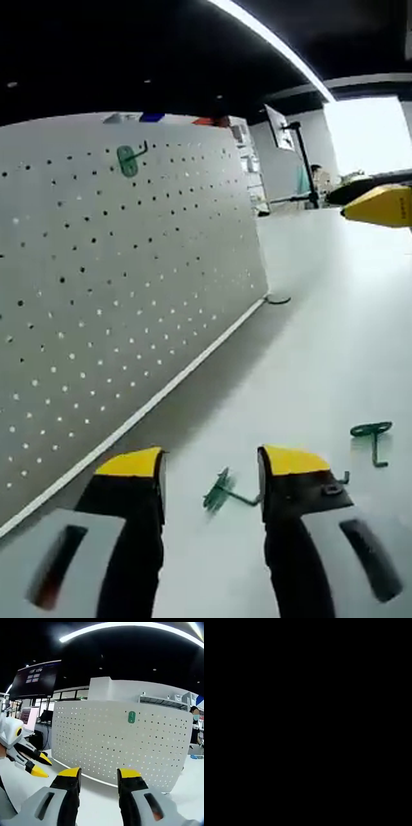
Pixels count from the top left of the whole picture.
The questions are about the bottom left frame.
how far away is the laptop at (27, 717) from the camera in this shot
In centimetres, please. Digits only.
63.9
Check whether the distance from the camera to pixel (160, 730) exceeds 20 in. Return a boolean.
False
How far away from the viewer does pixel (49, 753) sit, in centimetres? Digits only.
56.2
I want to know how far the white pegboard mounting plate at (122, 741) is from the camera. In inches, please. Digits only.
13.1
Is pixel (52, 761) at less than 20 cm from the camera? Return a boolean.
False
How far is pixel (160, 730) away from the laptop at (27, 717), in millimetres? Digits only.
993
